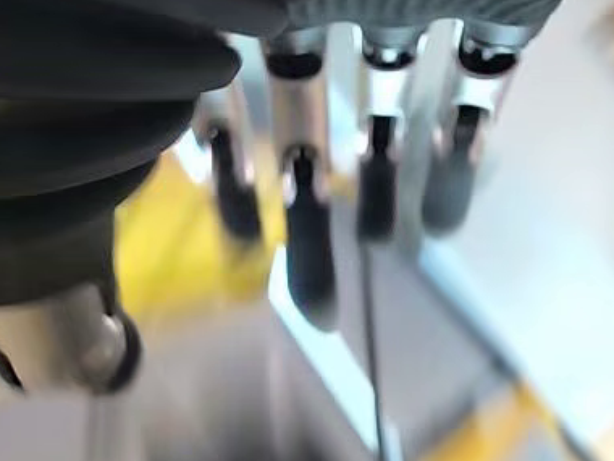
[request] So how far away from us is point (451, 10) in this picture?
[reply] 90 millimetres
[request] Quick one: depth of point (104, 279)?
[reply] 91 millimetres
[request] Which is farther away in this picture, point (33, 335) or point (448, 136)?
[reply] point (448, 136)
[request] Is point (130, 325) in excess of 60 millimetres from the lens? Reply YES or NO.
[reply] YES
